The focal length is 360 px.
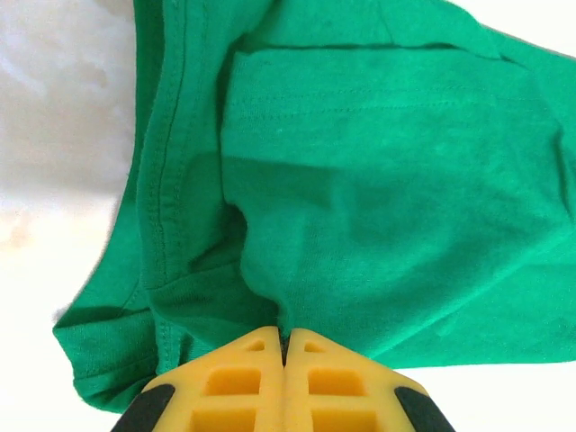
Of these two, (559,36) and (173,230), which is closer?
(173,230)

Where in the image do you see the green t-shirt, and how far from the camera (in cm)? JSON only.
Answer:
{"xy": [379, 198], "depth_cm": 16.6}

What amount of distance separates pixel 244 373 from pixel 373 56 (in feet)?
0.47

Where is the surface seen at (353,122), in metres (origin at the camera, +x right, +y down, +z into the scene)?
(0.032, -0.043, 0.158)

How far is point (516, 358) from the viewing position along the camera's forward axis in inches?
8.84

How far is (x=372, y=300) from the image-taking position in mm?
154

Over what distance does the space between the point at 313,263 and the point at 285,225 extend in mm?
20

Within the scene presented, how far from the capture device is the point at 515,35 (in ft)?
0.61

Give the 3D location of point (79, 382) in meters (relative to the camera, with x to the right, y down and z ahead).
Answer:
(-0.079, 0.064, 0.136)

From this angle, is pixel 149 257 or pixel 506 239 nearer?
pixel 149 257

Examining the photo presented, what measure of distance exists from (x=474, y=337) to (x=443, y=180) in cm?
10.1

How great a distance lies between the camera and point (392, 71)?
6.29 inches

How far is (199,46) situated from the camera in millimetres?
131

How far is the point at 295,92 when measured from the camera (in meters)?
0.15

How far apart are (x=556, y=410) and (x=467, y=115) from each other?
23.9cm

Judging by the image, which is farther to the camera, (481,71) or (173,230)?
(481,71)

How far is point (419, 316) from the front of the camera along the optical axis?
0.516ft

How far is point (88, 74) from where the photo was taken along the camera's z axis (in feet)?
0.43
